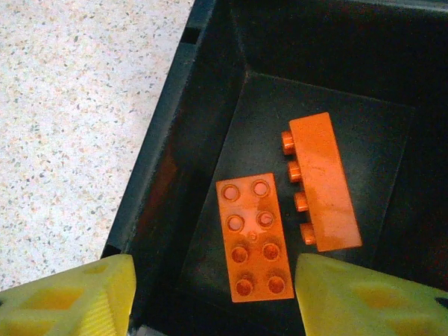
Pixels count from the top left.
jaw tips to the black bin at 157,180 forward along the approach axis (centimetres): 3
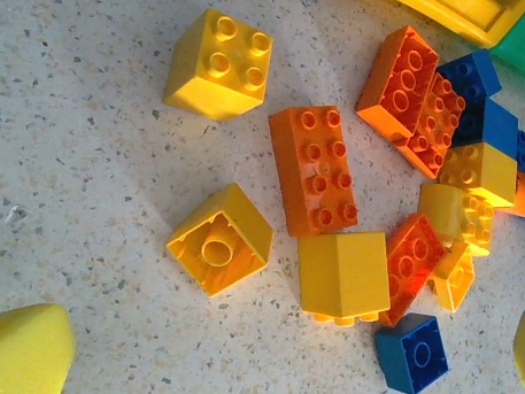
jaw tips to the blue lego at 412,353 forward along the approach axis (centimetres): 10
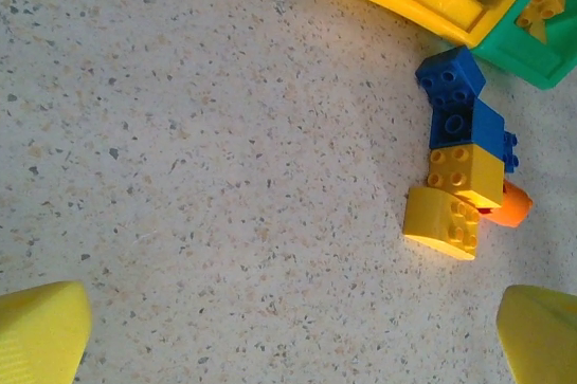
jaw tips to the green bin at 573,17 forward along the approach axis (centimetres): 28
